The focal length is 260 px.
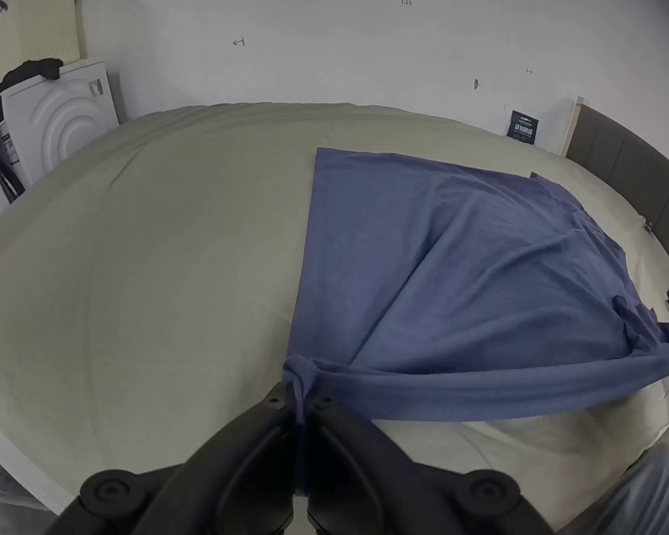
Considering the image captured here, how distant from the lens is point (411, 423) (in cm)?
15.4

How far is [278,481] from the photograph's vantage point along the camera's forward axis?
71 mm

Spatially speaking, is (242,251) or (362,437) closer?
(362,437)

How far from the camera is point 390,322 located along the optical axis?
0.639 ft

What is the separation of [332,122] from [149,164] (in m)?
0.457

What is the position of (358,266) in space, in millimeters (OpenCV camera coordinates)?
(22, -1, 242)

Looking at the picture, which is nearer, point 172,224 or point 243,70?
point 172,224

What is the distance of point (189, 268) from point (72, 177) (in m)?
0.535

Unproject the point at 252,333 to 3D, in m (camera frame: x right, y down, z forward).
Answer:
(-0.062, 0.052, 0.192)

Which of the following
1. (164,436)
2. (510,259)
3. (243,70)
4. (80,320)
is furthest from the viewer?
(243,70)

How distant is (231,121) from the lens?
24.25 inches

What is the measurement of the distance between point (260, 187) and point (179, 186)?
0.447 feet

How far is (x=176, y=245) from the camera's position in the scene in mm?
255

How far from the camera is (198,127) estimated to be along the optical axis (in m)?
0.583

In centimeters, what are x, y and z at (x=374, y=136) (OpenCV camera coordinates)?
(9.6, -29.5, 55.3)

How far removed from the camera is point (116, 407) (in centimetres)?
12.9

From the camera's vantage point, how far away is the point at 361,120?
65.8 cm

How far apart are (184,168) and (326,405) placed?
1.507 feet

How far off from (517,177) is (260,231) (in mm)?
501

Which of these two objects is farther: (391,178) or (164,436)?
(391,178)

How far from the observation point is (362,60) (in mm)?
824

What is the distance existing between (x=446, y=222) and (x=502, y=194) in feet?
0.573

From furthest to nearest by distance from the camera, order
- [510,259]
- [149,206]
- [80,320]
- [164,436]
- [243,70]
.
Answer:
[243,70]
[149,206]
[510,259]
[80,320]
[164,436]
